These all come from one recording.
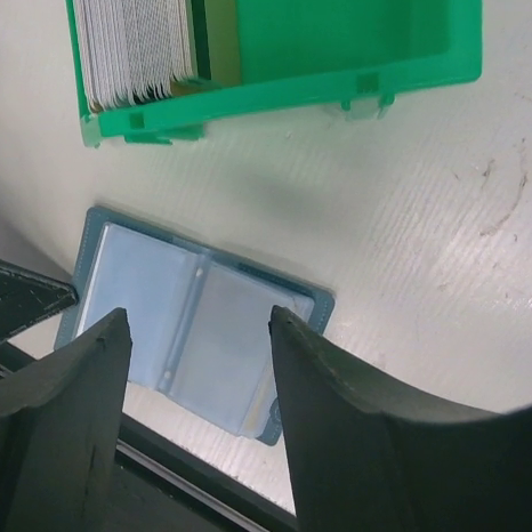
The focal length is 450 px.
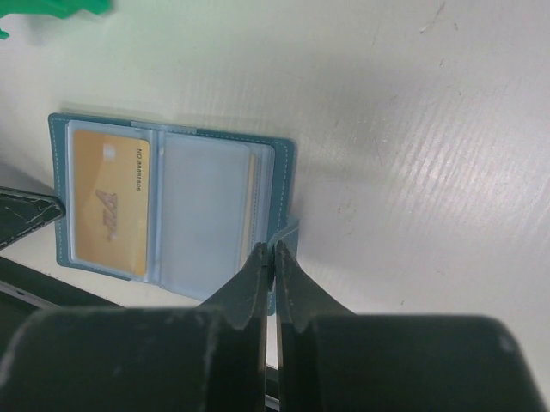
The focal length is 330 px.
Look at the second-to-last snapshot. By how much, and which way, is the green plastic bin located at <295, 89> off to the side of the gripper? right 3.4 centimetres
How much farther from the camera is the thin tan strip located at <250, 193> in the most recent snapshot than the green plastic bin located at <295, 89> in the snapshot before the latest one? 3.5 centimetres
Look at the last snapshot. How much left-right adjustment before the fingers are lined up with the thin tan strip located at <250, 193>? left 1.0 centimetres
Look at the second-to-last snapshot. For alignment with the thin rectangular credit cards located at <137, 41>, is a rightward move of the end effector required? no
